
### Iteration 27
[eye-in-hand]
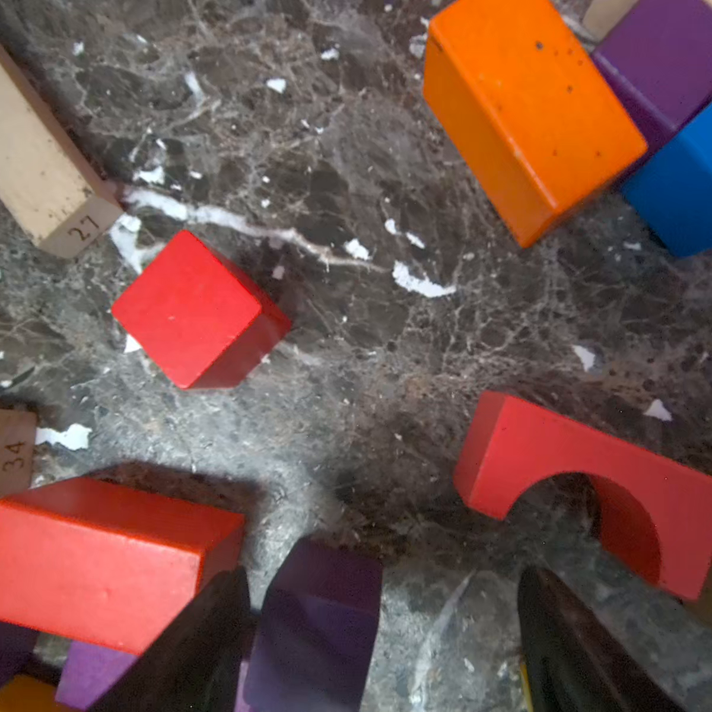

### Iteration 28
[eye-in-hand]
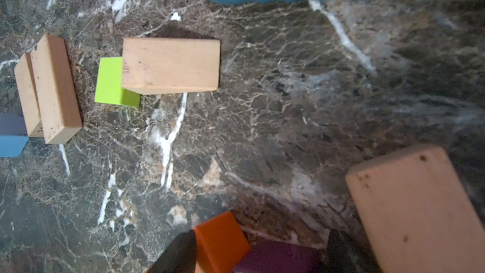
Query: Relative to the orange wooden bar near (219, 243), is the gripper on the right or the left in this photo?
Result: right
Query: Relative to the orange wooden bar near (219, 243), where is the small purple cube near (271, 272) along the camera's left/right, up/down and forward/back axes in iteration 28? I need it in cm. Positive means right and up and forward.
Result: [2.2, -0.1, -1.6]
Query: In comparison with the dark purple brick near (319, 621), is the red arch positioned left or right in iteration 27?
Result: right
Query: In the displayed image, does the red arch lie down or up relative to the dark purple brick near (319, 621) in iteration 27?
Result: up
